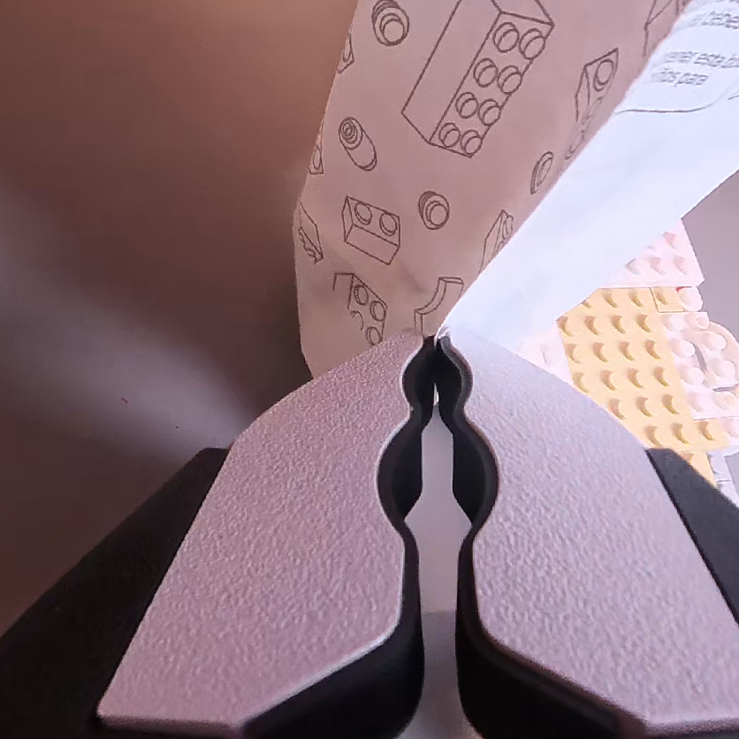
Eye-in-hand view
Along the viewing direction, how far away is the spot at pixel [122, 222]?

19.4 cm.

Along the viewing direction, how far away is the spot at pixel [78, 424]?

16.9 cm.

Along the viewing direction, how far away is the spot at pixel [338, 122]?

13.2 cm.

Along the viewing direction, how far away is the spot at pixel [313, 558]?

8.0 cm.

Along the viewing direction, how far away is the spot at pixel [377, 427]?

10.0 cm.

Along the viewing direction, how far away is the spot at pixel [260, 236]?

20.0 cm.

